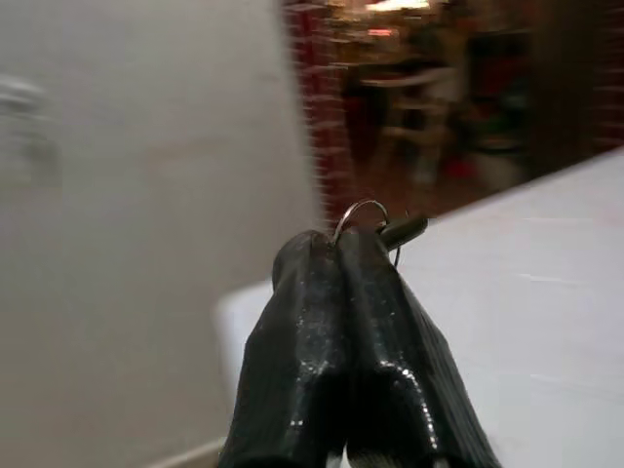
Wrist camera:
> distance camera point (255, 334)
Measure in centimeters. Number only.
6.5
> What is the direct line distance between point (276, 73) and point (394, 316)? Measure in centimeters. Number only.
80.3
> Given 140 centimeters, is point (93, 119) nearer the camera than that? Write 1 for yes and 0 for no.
1
